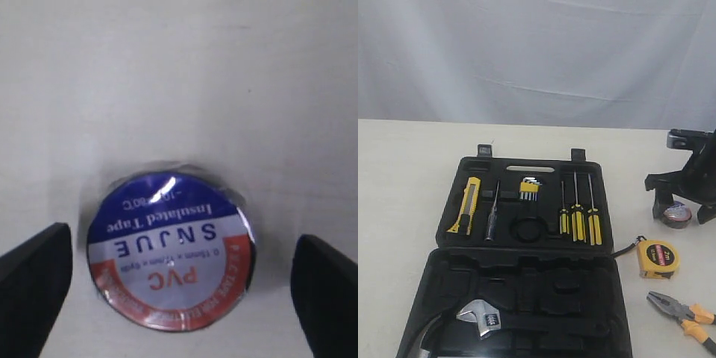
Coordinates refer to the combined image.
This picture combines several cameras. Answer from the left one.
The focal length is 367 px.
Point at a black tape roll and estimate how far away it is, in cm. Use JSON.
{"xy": [170, 254], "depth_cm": 11.2}
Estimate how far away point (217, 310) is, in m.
0.111
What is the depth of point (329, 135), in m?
0.117
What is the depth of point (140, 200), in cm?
10.9
